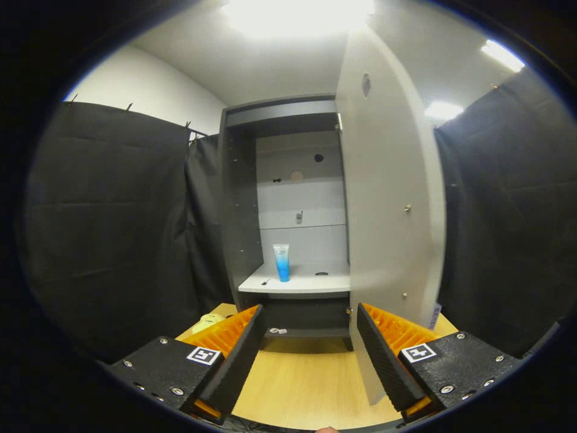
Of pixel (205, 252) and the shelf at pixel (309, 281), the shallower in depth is the shelf at pixel (309, 281).
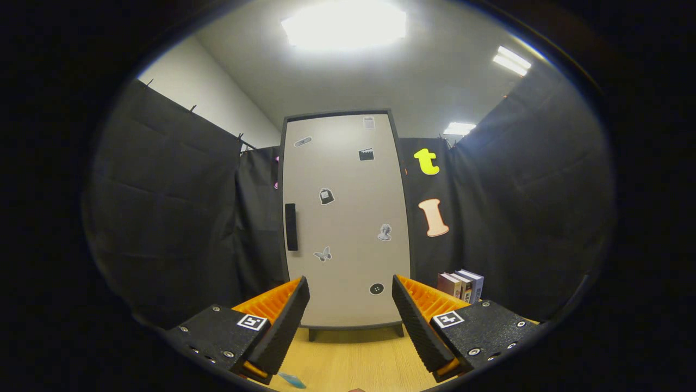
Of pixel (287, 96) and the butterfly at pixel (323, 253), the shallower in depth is the butterfly at pixel (323, 253).
